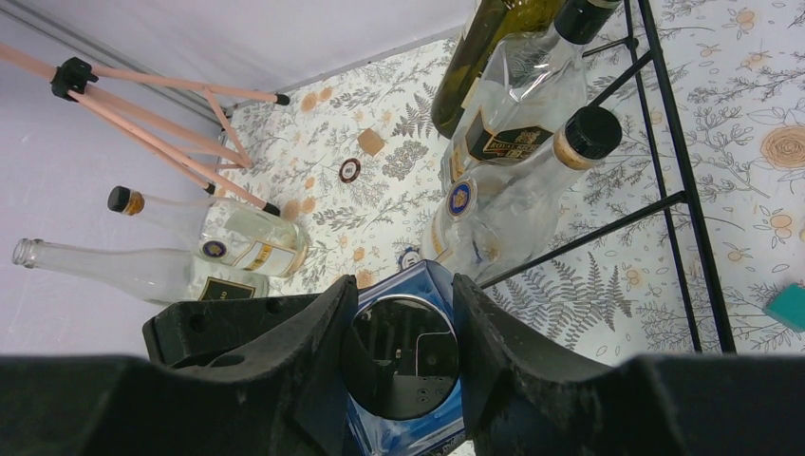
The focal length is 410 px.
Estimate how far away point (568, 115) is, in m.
0.30
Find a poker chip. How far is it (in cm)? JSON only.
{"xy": [350, 166], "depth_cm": 62.0}
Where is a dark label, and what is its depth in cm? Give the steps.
Position in the image: (219, 290)
Endpoints: (204, 288), (254, 288)
Size in pixels = 254 - 204 = 50 px
Physical size ≈ 7.1 cm
Depth = focal length × physical size / size in pixels = 410 × 7.1 / 50 = 58.2 cm
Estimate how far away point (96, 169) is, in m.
0.73
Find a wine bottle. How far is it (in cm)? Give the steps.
Position in the image: (163, 275)
Endpoints: (138, 298), (142, 250)
Size in pixels = √((142 - 138)² + (298 - 250)²) = 48 px
Physical size ≈ 6.2 cm
Depth = focal length × physical size / size in pixels = 410 × 6.2 / 48 = 53.0 cm
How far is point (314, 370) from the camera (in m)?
0.08
